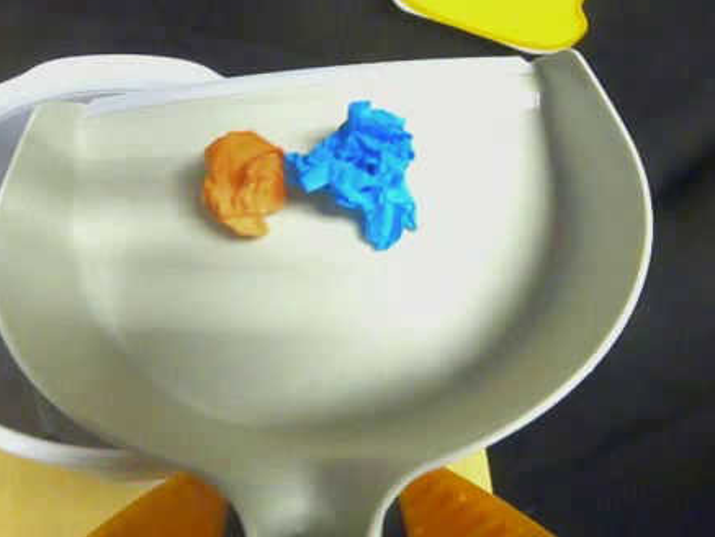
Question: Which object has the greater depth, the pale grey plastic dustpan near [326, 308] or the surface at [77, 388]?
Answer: pale grey plastic dustpan near [326, 308]

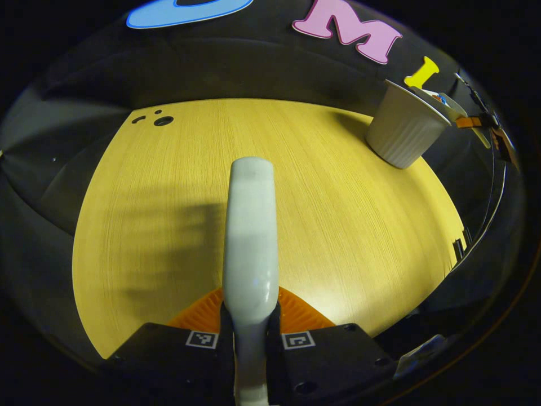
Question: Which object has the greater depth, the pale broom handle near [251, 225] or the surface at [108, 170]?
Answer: surface at [108, 170]

